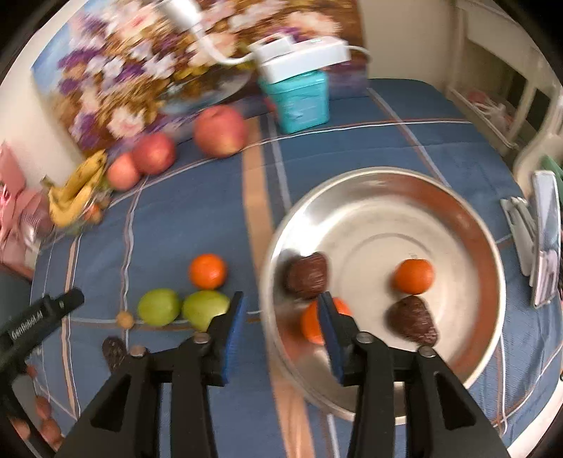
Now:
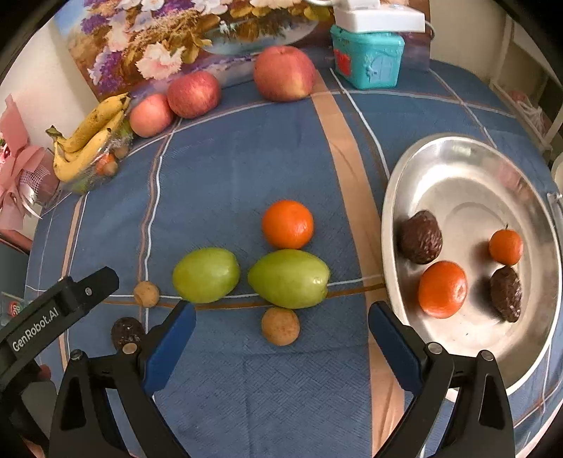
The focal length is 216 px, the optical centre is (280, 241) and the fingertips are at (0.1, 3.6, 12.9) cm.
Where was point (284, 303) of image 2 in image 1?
[200, 327]
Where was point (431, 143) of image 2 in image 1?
[330, 187]
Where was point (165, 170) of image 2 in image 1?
[135, 224]
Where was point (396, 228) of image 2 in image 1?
[282, 272]
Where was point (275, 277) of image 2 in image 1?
[192, 310]
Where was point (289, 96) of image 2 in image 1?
[222, 154]
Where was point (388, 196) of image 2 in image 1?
[273, 248]
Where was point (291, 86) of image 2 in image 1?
[222, 146]
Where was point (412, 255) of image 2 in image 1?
[296, 293]
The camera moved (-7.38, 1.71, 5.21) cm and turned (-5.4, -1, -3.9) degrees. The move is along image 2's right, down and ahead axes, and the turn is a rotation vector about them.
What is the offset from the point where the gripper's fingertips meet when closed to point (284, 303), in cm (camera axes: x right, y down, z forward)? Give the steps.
Same point in image 1: (200, 327)
Lens distortion: too large to triangulate
Depth ~ 12.8 cm
Right of the camera = (x - centre x) * depth / focal length = (284 - 280) * 12.8 / 216 = 0.2 cm
Down from the camera = (y - centre y) * depth / focal length = (303 - 241) * 12.8 / 216 = 3.7 cm
Offset = (right, down, depth) - fingertips = (0.2, 3.7, 12.8) - (0.1, 3.6, 12.9) = (0.1, 0.1, -0.1) cm
Is that point where the fingertips would close? yes
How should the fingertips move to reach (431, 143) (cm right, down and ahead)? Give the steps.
Same point in image 1: (330, 187)
Lens distortion: too large to triangulate
Depth ~ 13.5 cm
Right of the camera ~ 12.7 cm
Down from the camera ~ -8.3 cm
Offset = (right, down, depth) - fingertips = (12.7, -8.3, 13.5) - (0.1, 3.6, 12.9) = (12.6, -11.9, 0.6) cm
Is that point where the fingertips would close? no
